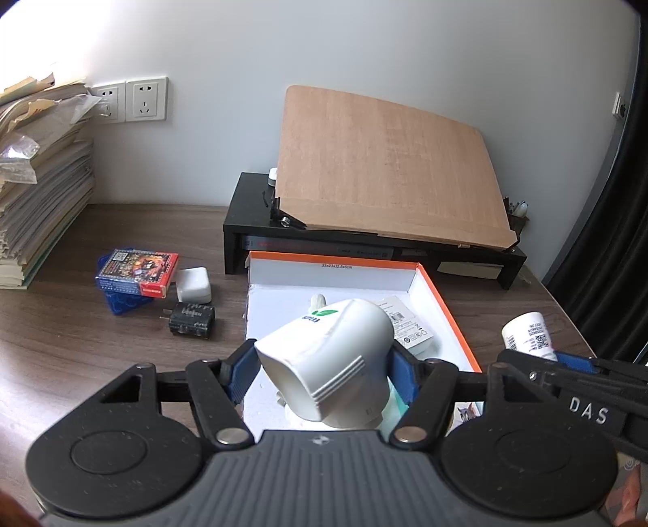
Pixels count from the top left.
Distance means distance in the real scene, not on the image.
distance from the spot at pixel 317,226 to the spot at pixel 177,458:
31.7 centimeters
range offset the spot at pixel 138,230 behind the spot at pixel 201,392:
35.5 centimeters
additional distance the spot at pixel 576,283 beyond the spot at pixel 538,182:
9.9 centimeters
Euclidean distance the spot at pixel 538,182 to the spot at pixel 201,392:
81.3 centimeters
